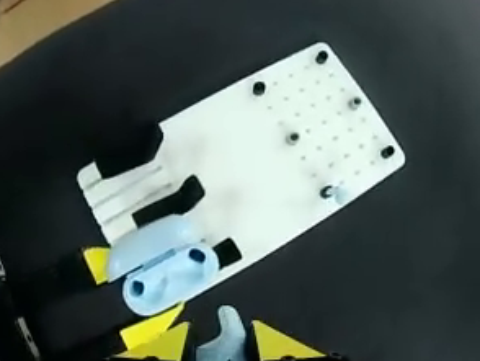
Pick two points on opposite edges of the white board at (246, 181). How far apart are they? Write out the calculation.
True size ≈ 15.5 cm
Edge pixels: (201, 104), (282, 243)
Size in pixels = √((282 - 201)² + (243 - 104)²) = 161 px
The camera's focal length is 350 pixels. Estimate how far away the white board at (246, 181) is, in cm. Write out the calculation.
Distance from the camera = focal length · true size / size in pixels = 350 · 15.5 / 161 = 33.7 cm
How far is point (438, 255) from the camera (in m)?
0.322
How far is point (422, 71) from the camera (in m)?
0.352
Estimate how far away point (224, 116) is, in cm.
32.8
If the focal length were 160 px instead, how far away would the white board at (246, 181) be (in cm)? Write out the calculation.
Distance from the camera = focal length · true size / size in pixels = 160 · 15.5 / 161 = 15.4 cm
